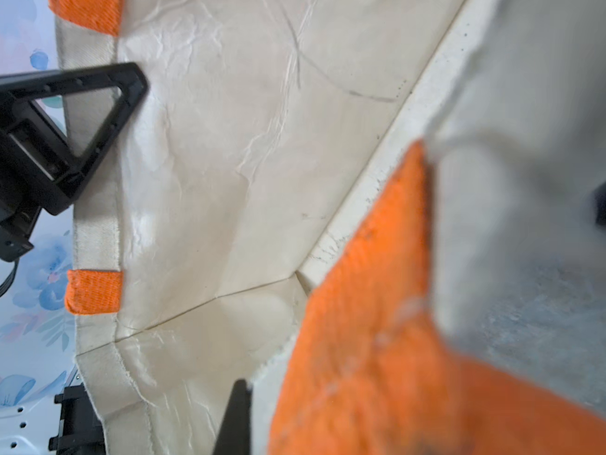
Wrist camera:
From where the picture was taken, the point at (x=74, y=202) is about 167 millimeters away.
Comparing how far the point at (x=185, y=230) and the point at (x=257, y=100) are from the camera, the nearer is the point at (x=257, y=100).
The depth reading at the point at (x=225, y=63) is 155 millimeters.
